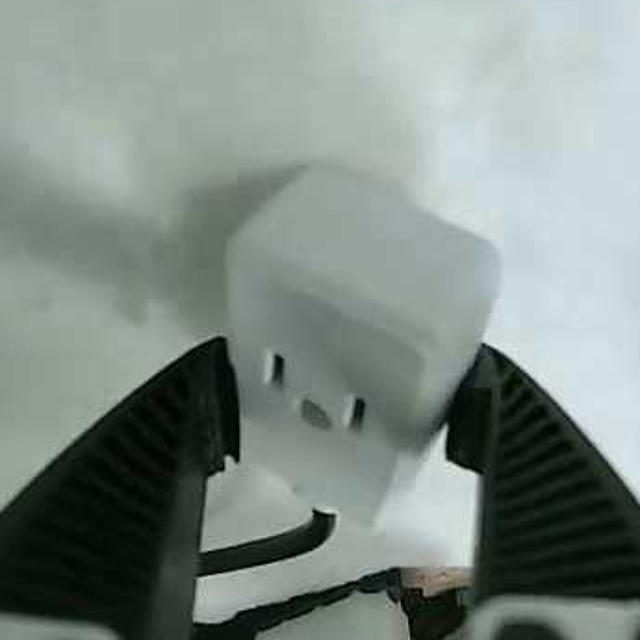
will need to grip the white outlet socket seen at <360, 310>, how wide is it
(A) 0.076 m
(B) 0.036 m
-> B
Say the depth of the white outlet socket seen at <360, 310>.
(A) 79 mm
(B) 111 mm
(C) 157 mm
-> B
